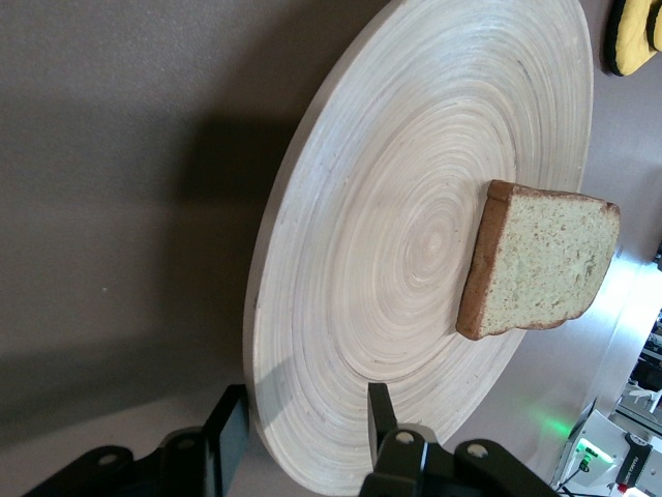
**Locate the bread with one point.**
[540, 272]

**What distance is the spot at [397, 117] from the camera at?**
The camera is 17.9cm from the spot at [397, 117].

